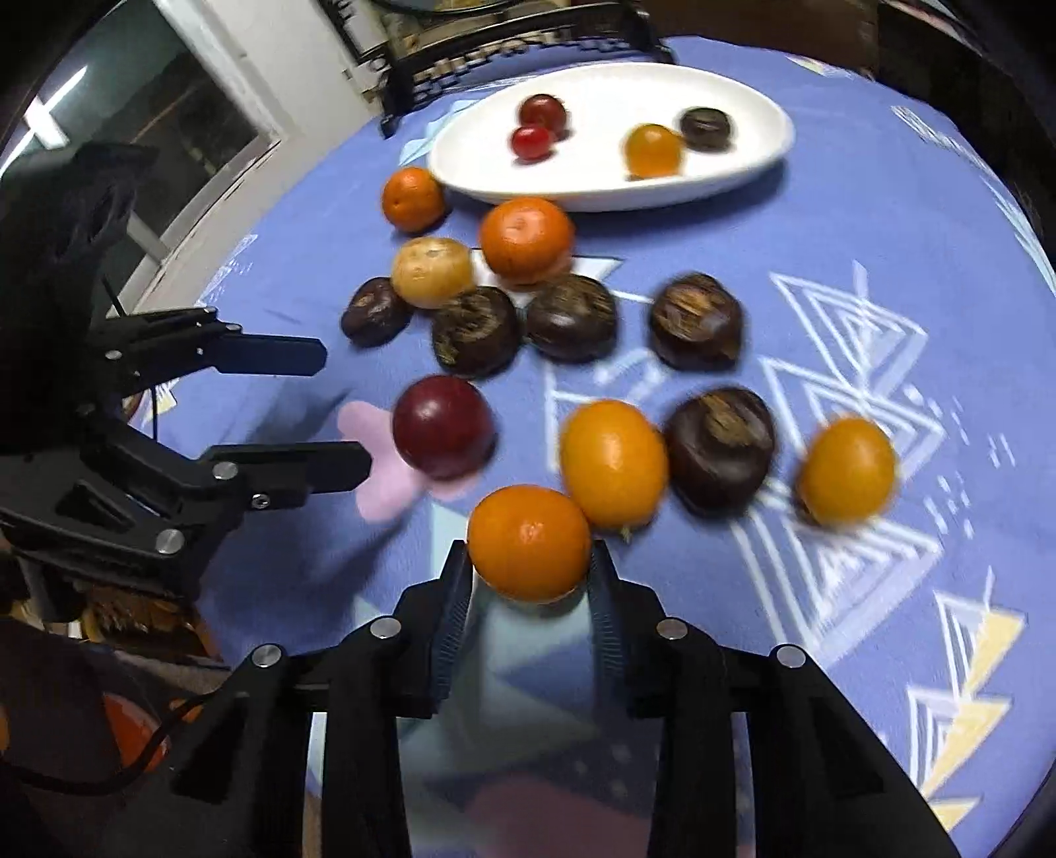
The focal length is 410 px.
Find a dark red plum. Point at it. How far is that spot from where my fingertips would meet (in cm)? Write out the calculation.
Where the fingertips would meet: at (533, 561), depth ≈ 12.9 cm
Dark red plum: at (444, 426), depth ≈ 14.0 cm
Forward = object depth - fingertip depth = 14.0 - 12.9 = 1.1 cm
Right of the fingertips ≈ -3.1 cm
Down from the fingertips ≈ -4.4 cm
Straight-line distance = √(forward² + right² + down²) = √(1.1² + (-3.1)² + (-4.4)²) = 5.5 cm
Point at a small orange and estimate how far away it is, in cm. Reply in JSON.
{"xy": [528, 542], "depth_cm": 10.2}
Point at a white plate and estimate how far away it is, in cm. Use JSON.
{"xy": [594, 192], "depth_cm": 16.0}
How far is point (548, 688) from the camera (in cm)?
11.6
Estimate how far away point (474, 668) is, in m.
0.125
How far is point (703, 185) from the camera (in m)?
0.153
